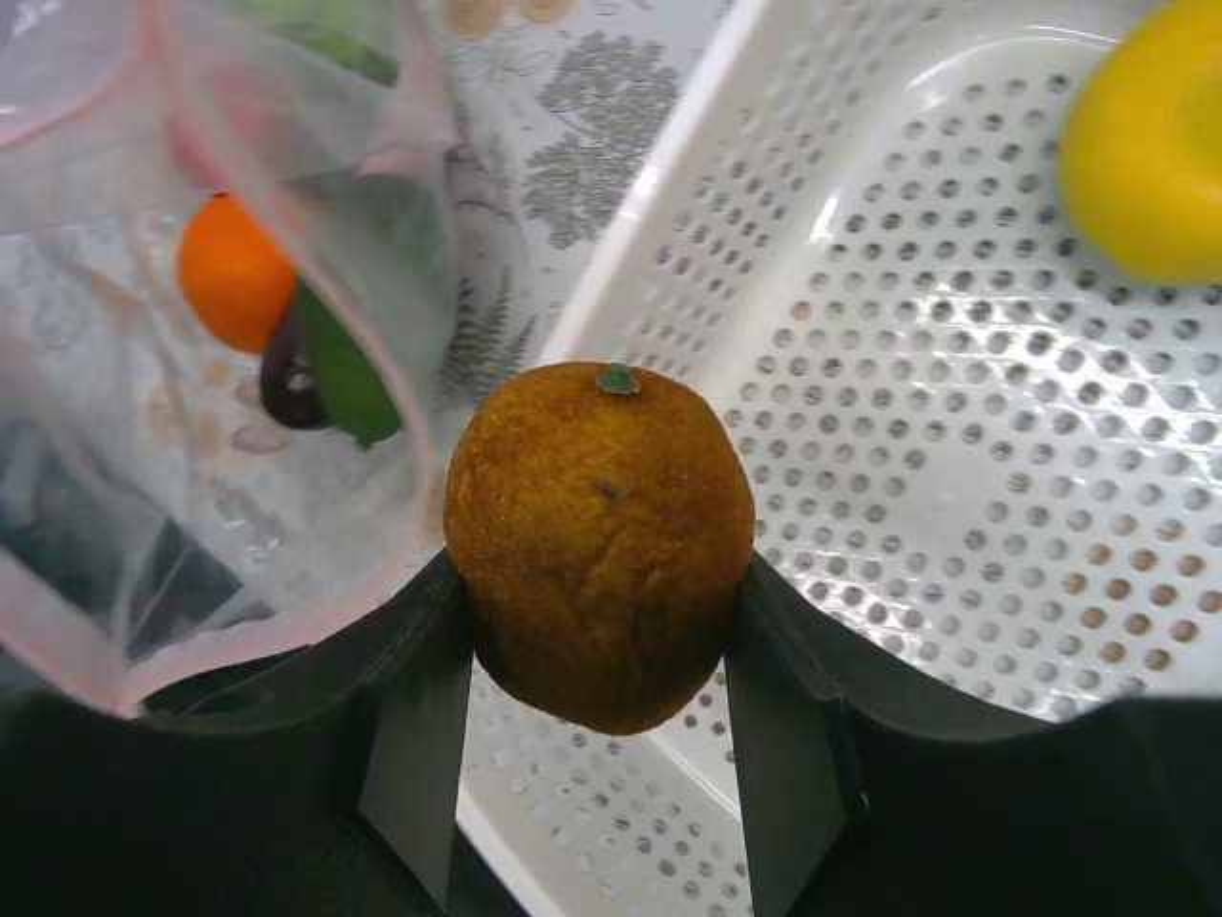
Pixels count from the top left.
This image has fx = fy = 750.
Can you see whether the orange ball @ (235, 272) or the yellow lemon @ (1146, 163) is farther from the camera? the orange ball
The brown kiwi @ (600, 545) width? 5.0 cm
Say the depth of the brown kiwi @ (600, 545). 11.2 cm
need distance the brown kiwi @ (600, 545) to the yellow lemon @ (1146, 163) 17.9 cm
